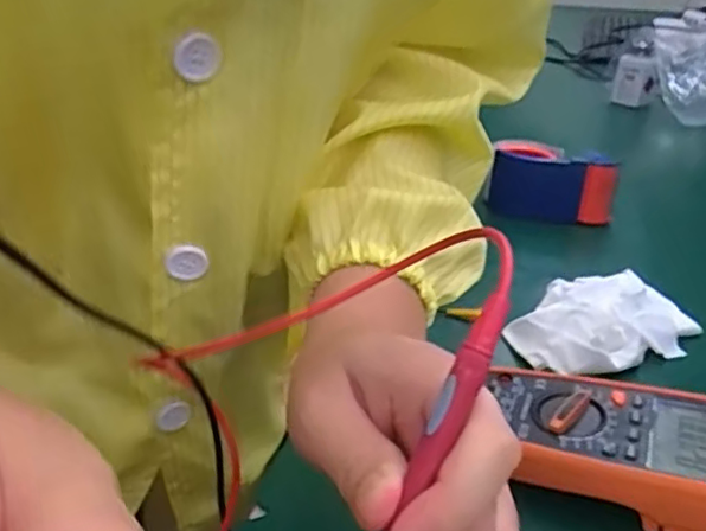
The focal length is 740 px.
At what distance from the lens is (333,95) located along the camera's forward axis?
34.0 centimetres

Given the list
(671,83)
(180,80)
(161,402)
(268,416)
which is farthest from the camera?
(671,83)

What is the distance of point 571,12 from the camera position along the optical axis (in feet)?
5.670

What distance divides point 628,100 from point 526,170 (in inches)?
19.93

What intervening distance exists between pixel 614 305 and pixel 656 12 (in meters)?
1.341

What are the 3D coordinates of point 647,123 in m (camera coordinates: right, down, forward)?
(0.491, -0.236, 1.234)

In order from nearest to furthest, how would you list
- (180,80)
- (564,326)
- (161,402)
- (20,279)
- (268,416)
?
(180,80), (20,279), (161,402), (268,416), (564,326)

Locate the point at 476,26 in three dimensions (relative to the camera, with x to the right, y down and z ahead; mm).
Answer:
(70, -134, 416)

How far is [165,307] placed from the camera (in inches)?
14.58

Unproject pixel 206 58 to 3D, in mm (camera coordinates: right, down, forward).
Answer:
(-60, -84, 302)

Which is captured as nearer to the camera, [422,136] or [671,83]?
[422,136]

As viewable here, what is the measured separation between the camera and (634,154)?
1.254 metres

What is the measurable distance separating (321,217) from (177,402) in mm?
145

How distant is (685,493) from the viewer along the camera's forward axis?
421 millimetres

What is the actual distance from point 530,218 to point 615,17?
1086 millimetres

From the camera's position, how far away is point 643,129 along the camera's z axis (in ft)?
4.080

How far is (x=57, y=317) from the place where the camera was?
1.265 ft

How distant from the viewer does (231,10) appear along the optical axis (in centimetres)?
29.5

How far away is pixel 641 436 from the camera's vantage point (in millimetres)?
456

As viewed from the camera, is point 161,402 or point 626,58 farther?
point 626,58

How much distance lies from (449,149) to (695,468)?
0.235 metres

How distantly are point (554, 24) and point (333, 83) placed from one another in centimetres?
148.7

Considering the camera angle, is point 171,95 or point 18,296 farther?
point 18,296
